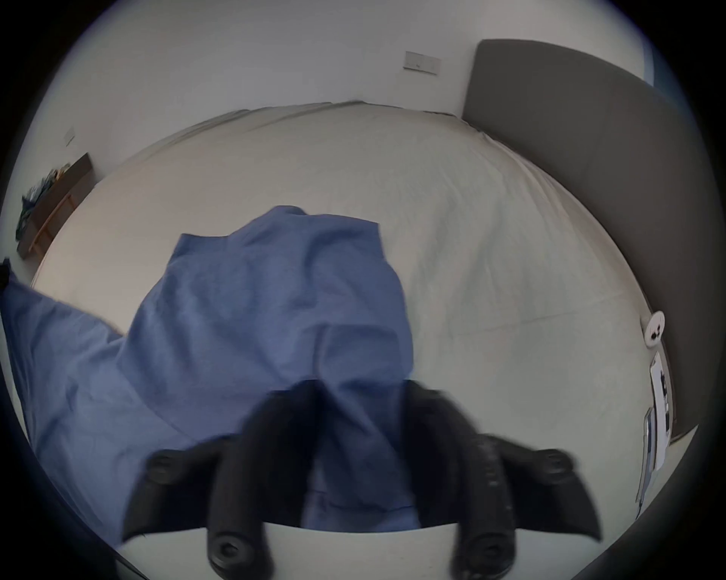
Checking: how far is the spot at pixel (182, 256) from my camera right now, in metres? 0.139
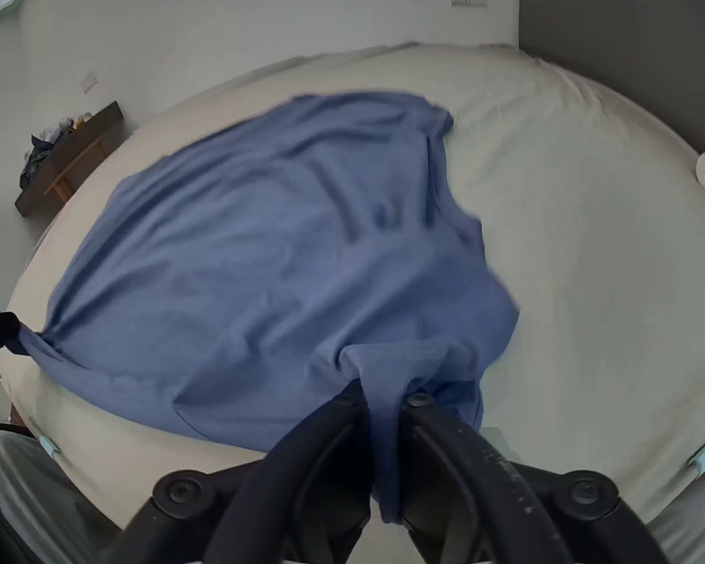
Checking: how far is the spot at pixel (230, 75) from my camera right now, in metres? 1.030
